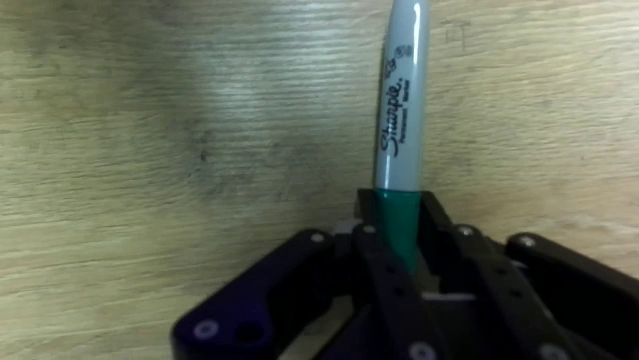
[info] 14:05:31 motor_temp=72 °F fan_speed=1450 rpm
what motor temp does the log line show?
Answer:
72 °F
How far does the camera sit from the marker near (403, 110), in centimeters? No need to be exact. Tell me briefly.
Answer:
Relative to the camera, the marker near (403, 110) sits at a depth of 16 centimetres.
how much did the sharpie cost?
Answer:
can't tell from the photo
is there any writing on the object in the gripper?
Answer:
yes, there is
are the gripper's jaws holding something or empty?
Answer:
the jaws are closed around one end of a marker.
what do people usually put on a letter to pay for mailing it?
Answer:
a postage stamp
